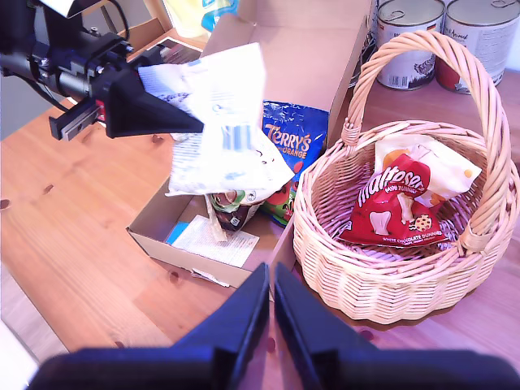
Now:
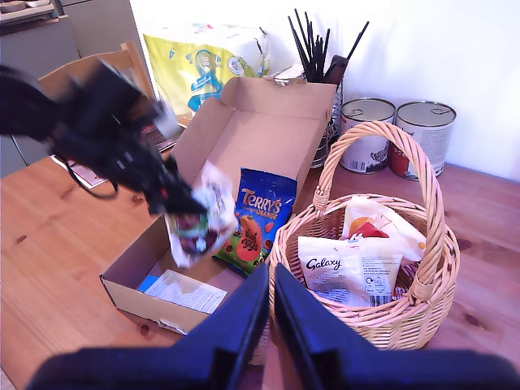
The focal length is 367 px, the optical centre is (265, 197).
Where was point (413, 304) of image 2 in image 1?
[464, 255]
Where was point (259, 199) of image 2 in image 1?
[285, 135]
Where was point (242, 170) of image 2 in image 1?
[265, 103]
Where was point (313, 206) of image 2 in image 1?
[342, 142]
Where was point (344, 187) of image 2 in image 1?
[382, 109]
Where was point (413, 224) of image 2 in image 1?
[462, 153]
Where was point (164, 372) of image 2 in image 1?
on the gripper
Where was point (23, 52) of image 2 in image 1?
out of view
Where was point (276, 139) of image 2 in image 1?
[300, 58]
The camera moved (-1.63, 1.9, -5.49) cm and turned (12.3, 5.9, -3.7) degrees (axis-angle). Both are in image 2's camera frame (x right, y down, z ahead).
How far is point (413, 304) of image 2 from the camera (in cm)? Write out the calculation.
Match in image 1: (464, 255)
Lens distortion: small
Corrected for the turn = (464, 255) rotated by (-12.3, -5.9, 3.7) degrees = (421, 347)
Parallax in y = 347 − 304 = 43 px
Pixels from centre = 347 − 197 = 150 px
Depth = (focal length × move down − pixels from centre × move ahead) ÷ parallax = (367 × 1.9 − 150 × (-5.49)) ÷ 43 = (697.3 − (-823.5)) ÷ 43 = 1520.8 ÷ 43 = 35.4 cm
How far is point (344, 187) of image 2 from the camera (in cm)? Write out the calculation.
Match in image 1: (382, 109)
Lens distortion: small
Corrected for the turn = (382, 109) rotated by (-12.3, -5.9, 3.7) degrees = (342, 197)
Parallax in y = 197 − 187 = 10 px
Pixels from centre = 197 − 197 = 0 px
Depth = (focal length × move down − pixels from centre × move ahead) ÷ parallax = (367 × 1.9 − 0 × (-5.49)) ÷ 10 = (697.3 − 0) ÷ 10 = 697.3 ÷ 10 = 69.7 cm
